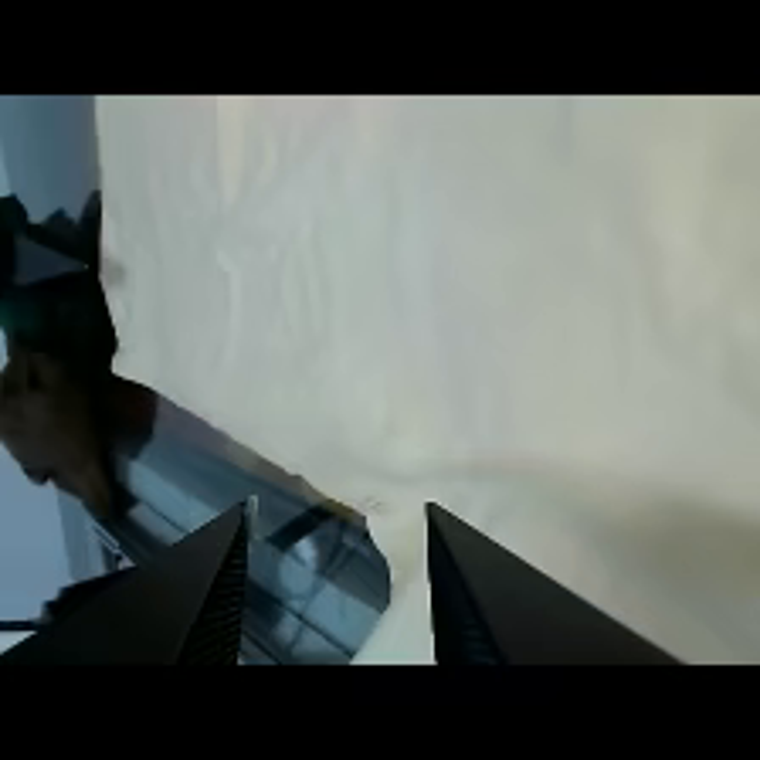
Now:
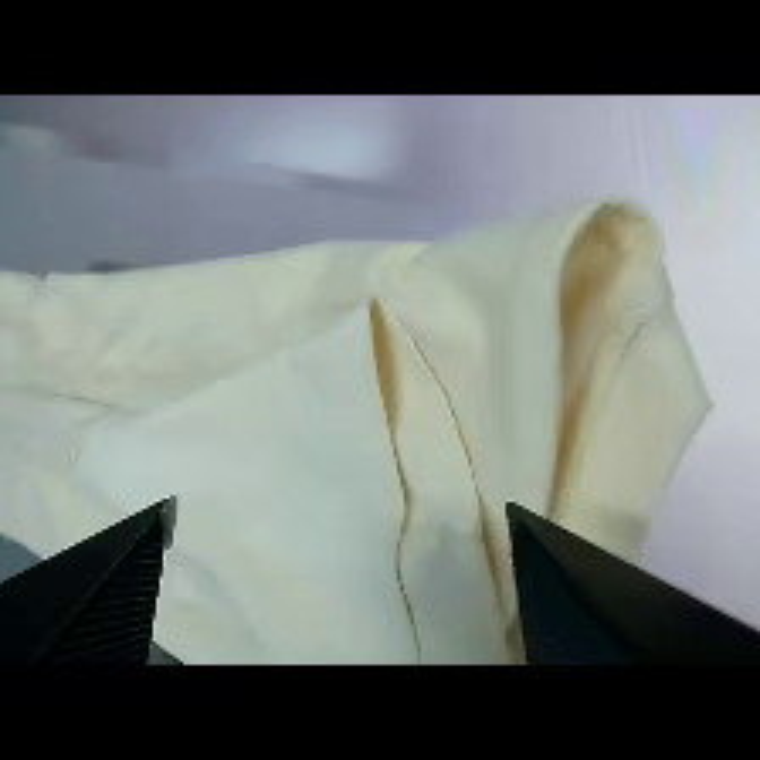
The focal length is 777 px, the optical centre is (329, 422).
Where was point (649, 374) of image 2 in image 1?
out of view
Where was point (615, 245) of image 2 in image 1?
out of view
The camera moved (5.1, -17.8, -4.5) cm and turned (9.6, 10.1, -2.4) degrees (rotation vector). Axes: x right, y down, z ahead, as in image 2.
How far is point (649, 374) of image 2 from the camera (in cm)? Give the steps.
Match in image 1: out of view, so can't triangulate
Depth ≈ 20.8 cm
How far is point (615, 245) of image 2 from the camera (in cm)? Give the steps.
Match in image 1: out of view, so can't triangulate
Depth ≈ 21.3 cm
